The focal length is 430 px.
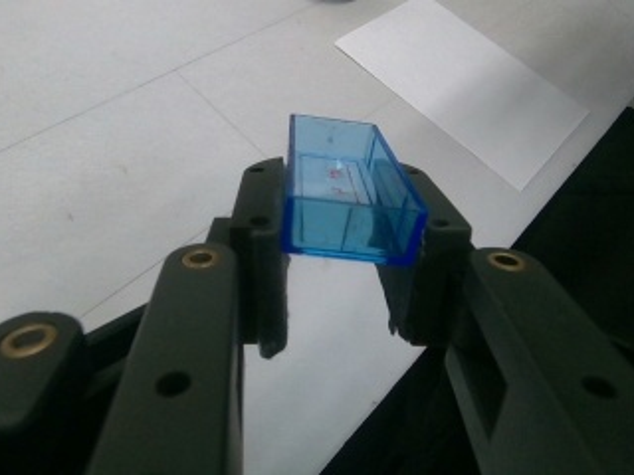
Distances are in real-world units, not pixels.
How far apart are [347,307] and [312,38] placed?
7.19 inches

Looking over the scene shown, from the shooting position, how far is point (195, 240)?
19.4 cm

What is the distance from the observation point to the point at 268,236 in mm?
85

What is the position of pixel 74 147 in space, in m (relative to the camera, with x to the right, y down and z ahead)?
(-0.118, -0.044, 0.204)

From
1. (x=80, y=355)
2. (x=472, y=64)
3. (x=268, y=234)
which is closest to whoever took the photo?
(x=80, y=355)

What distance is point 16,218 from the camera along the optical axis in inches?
7.12

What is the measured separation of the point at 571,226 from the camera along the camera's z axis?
0.259m

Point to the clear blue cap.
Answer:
[347,198]

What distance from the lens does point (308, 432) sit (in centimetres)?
16.6

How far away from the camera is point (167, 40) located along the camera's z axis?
0.252 m

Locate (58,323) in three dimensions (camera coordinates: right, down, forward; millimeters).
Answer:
(-38, 13, 62)

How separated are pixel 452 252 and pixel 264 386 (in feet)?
0.359

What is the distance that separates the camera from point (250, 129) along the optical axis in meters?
0.232

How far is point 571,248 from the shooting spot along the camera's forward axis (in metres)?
0.250

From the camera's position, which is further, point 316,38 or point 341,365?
point 316,38

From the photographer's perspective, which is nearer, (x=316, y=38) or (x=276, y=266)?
(x=276, y=266)

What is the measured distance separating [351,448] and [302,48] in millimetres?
229

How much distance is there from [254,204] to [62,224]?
13.3 cm
